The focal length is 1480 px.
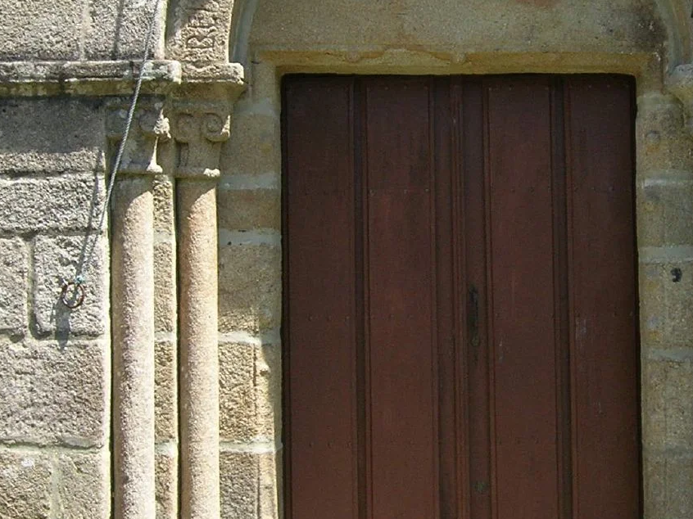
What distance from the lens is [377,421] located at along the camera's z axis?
4.58m

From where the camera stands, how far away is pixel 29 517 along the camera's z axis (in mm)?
4275

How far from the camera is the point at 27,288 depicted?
4261 millimetres

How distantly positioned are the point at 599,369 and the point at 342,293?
32.4 inches

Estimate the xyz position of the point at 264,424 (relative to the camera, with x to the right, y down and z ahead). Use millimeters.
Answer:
(-240, 488, 4477)

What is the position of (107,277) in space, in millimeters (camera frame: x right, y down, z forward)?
(-667, 47, 4250)

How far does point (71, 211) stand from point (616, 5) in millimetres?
1718

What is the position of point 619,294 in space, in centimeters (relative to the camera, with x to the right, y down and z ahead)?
(84, 11, 452)

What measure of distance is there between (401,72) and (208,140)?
2.10 ft

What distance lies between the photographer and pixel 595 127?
453 centimetres

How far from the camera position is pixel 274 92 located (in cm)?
450

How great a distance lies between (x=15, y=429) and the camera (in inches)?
168

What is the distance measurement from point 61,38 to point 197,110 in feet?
1.41

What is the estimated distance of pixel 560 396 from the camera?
4.54m

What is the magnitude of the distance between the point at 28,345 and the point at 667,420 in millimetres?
1858

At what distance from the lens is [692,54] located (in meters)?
4.24

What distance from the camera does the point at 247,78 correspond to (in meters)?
4.46

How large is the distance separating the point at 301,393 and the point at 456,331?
20.2 inches
